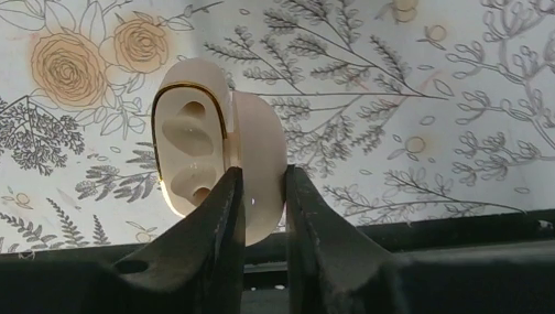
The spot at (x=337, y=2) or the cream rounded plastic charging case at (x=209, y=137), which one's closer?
The cream rounded plastic charging case at (x=209, y=137).
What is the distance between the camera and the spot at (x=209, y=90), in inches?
5.5 in.
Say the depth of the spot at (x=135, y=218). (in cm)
27.2 cm.
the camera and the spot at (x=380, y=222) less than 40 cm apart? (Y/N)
Y.
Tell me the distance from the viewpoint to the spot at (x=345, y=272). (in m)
0.073 m.
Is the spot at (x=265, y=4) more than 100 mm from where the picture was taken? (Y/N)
Y.
